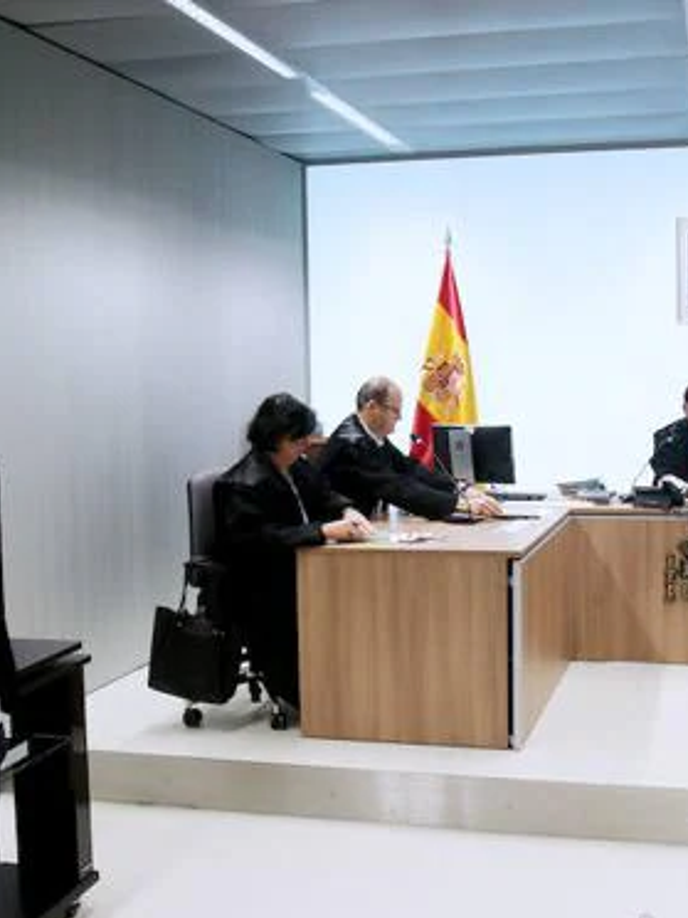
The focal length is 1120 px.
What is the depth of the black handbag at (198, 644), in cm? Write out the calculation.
Endpoints: (181, 597), (181, 700)
True size ≈ 34.2 cm
Size in pixels = 700 - 597 = 103 px
Depth = focal length × true size / size in pixels = 1120 × 34.2 / 103 = 371.9 cm
